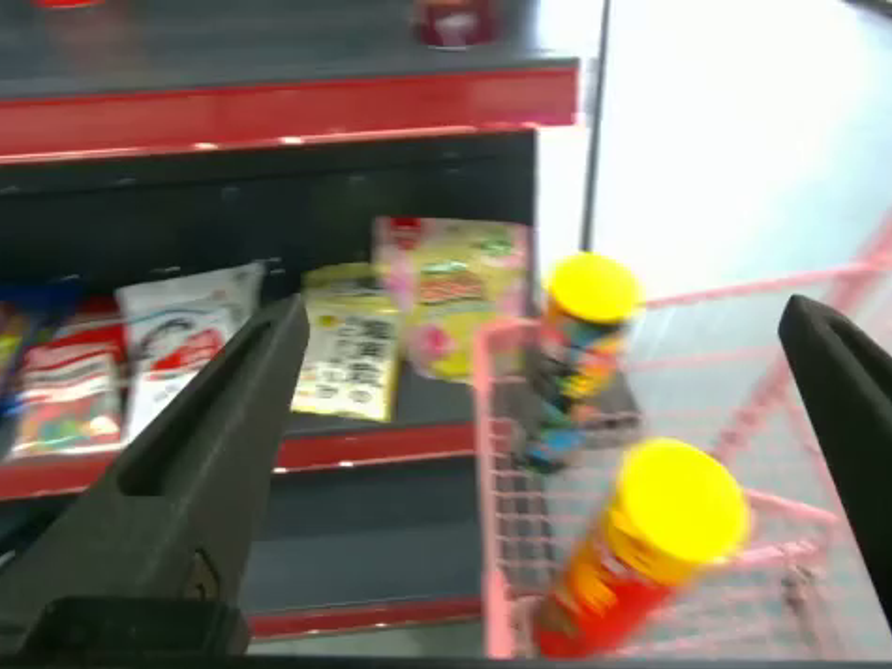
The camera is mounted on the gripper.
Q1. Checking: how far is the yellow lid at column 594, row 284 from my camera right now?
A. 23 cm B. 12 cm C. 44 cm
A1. C.

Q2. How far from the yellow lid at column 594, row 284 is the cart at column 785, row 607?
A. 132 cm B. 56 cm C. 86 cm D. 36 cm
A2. C.

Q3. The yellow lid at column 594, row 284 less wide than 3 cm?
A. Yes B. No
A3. B.

